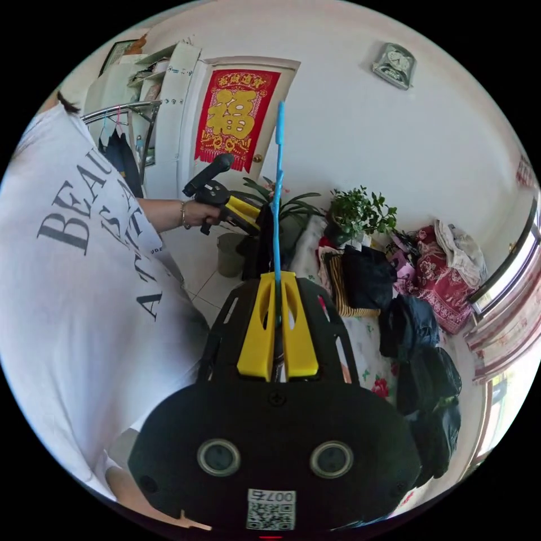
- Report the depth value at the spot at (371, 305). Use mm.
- Measured from the camera, the spot at (371, 305) is 661 millimeters away.
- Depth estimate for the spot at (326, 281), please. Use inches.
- The depth of the spot at (326, 281) is 31.7 inches.
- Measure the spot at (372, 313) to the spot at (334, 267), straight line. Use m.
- The vector from the spot at (372, 313) to the spot at (334, 267) has a length of 0.336 meters.
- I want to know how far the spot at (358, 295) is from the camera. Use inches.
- In camera coordinates, the spot at (358, 295) has a depth of 26.5 inches.
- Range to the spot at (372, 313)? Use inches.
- In camera coordinates, the spot at (372, 313) has a depth of 29.4 inches.
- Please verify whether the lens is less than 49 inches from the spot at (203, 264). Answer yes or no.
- no
